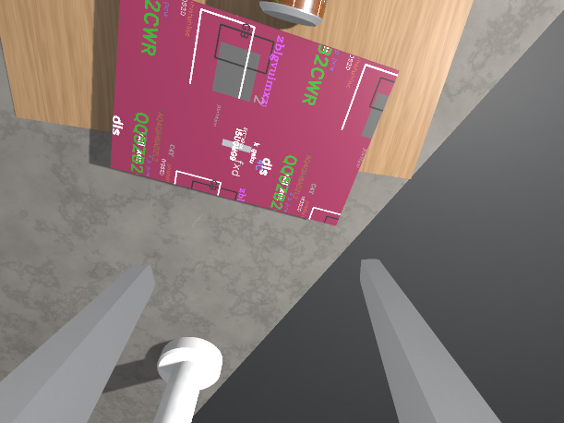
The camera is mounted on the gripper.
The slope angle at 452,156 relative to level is 0 deg.
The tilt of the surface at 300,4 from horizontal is 13 deg.
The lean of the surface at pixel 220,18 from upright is 90 deg.
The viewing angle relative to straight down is 27 deg.
